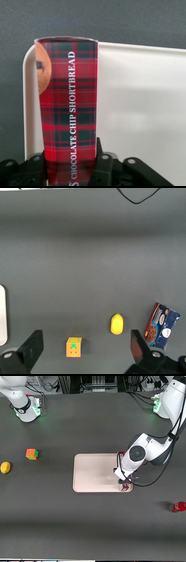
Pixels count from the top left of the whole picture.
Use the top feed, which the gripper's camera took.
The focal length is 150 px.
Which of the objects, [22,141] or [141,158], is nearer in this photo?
[22,141]

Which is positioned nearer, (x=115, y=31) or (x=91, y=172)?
(x=91, y=172)

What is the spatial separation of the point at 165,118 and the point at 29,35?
8.20 inches

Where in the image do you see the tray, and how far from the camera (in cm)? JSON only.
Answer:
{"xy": [145, 116], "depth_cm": 21.1}

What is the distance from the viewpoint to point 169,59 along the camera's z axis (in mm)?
199

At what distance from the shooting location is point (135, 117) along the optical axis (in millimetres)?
210

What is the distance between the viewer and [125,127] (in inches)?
8.31

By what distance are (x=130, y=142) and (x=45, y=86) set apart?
0.167 meters

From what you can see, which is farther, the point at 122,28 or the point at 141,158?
the point at 141,158

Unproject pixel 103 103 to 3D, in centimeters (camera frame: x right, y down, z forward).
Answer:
(1.3, 1.4, 20.0)

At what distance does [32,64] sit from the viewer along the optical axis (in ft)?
0.585

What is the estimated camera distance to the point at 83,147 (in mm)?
107

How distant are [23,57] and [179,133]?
0.778 feet

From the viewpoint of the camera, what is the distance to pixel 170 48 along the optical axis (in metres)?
0.194

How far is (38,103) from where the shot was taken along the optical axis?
0.188m

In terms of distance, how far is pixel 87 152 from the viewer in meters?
0.108

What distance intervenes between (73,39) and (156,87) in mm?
153

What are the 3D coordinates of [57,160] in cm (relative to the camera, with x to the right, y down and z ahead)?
(-2.6, 4.9, 10.7)
